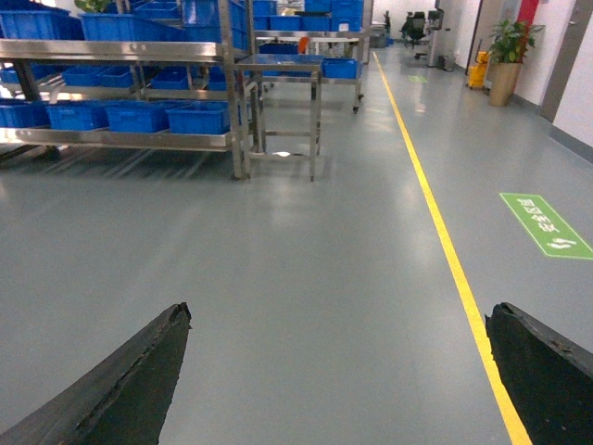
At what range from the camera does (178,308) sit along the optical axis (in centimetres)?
9.4

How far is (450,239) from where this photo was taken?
2.006 meters

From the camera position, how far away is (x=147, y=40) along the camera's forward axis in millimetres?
2348

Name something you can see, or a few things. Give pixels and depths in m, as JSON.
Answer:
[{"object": "bins", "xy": [199, 117], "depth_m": 2.383}]

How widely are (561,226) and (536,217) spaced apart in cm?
14.5

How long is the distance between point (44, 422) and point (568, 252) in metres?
2.343

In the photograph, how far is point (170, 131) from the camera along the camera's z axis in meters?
2.462

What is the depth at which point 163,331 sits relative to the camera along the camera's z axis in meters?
0.084

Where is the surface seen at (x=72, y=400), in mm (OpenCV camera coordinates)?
(-40, 30, 65)

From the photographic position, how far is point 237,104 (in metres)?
2.442

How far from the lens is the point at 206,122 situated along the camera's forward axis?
2395mm

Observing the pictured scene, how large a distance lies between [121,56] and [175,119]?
17.75 inches

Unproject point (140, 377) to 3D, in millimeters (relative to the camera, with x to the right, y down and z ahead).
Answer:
(-32, 29, 74)

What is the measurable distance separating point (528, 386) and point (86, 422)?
0.090 meters

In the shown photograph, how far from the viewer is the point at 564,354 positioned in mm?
79

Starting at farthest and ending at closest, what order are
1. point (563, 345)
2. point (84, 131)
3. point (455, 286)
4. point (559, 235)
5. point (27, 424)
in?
point (84, 131) → point (559, 235) → point (455, 286) → point (563, 345) → point (27, 424)

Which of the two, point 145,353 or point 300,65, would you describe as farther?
point 300,65

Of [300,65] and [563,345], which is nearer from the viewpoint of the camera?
[563,345]
